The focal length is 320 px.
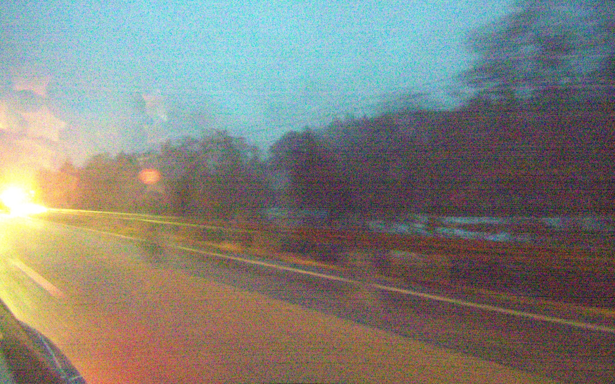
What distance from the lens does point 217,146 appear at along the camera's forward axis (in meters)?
53.6

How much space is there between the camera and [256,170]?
2210 inches

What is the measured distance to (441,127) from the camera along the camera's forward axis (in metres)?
24.1

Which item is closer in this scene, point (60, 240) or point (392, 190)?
point (60, 240)

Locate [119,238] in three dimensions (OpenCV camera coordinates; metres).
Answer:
(-6.48, 1.65, 11.29)

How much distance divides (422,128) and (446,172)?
3969 millimetres

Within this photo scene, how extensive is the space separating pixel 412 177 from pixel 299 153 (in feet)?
39.1

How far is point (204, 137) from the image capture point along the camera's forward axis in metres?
53.1

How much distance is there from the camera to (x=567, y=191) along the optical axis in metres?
19.0

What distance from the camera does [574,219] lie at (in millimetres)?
18836

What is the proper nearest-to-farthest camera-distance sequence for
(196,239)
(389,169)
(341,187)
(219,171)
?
1. (389,169)
2. (341,187)
3. (196,239)
4. (219,171)

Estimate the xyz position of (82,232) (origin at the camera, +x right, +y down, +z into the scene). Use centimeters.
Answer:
(-930, 172, 1351)

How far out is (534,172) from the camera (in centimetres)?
1577

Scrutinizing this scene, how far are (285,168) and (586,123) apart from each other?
25.3 m

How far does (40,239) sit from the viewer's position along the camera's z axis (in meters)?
11.4

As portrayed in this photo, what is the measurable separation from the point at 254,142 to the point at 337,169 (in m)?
28.1

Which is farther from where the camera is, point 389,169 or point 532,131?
point 389,169

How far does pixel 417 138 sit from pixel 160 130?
22790mm

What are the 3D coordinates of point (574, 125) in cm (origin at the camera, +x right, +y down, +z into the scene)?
(1616, -380, 1904)

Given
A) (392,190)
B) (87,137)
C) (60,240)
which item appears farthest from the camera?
(392,190)

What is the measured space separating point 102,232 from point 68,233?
1473mm

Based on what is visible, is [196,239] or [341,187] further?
[196,239]

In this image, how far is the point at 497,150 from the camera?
24.0 metres
